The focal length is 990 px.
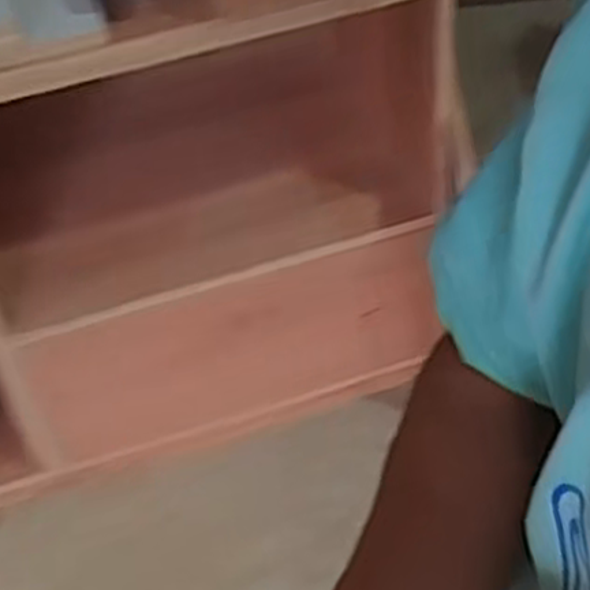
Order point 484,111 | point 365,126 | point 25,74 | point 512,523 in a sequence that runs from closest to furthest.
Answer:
point 512,523 < point 25,74 < point 365,126 < point 484,111

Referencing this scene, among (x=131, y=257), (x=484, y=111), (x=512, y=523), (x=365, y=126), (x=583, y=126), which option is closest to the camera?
(x=583, y=126)

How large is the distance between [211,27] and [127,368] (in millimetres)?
541

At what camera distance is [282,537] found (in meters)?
1.504

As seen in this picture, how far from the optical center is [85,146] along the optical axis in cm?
152.9

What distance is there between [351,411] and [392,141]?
447mm

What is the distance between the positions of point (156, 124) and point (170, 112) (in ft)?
0.101

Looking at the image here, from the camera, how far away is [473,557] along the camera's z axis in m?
0.395

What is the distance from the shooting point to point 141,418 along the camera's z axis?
1503mm

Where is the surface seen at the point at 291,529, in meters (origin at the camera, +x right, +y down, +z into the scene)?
(-0.006, 0.348, 1.510)

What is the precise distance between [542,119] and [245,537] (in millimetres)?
1267

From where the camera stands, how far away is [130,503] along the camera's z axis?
1552 millimetres

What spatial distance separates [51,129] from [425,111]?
1.978 ft

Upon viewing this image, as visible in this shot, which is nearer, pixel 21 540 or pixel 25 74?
pixel 25 74

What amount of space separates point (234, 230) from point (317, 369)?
0.943 feet

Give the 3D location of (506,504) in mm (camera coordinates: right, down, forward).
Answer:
(83, 82, 402)

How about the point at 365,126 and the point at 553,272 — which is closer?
the point at 553,272

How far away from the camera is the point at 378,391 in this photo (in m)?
1.672

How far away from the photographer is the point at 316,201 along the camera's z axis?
139.9 centimetres

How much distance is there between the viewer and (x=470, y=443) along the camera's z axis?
41.8 cm

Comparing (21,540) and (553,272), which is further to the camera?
(21,540)

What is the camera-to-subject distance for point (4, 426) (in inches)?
60.70

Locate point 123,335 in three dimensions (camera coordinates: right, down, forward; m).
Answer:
(-0.237, 0.055, 1.372)
